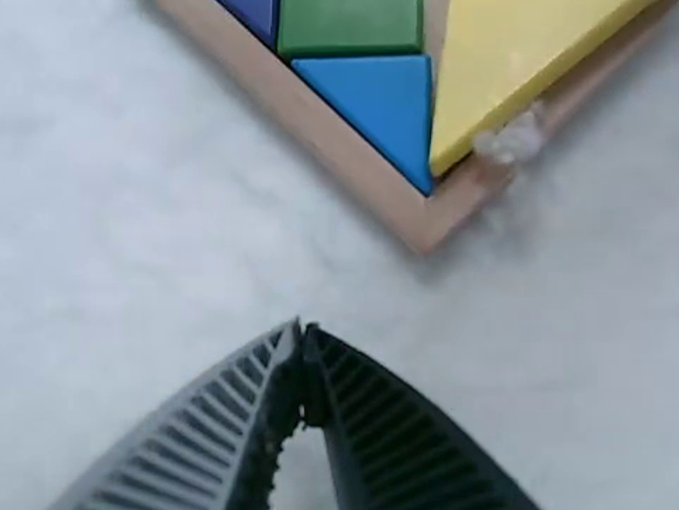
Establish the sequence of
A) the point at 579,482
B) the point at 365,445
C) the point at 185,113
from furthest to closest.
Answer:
1. the point at 185,113
2. the point at 579,482
3. the point at 365,445

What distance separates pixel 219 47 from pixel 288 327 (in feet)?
0.26

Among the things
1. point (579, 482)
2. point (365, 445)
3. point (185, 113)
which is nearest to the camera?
point (365, 445)

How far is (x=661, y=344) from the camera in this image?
13.9cm

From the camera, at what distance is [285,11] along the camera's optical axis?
0.16 meters

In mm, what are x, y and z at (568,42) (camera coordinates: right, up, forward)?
(53, 49, 145)

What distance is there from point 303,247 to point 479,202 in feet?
0.14

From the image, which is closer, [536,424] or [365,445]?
[365,445]

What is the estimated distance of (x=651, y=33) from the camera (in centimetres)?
14.8

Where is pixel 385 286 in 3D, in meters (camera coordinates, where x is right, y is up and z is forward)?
(0.011, -0.008, 0.152)

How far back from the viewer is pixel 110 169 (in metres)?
0.17

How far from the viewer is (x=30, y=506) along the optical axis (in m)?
0.16

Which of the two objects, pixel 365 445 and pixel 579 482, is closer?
pixel 365 445

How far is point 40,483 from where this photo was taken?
6.35 inches

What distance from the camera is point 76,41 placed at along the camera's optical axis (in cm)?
18.0

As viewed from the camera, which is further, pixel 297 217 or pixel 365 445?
pixel 297 217

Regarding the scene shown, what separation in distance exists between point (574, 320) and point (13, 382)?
0.14 m

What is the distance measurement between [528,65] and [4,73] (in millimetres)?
146

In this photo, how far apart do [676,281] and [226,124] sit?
11.4 centimetres

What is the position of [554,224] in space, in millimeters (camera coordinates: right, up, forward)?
(50, 7, 147)

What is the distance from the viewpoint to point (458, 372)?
0.15 m

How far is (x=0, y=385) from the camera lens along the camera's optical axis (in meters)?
0.17
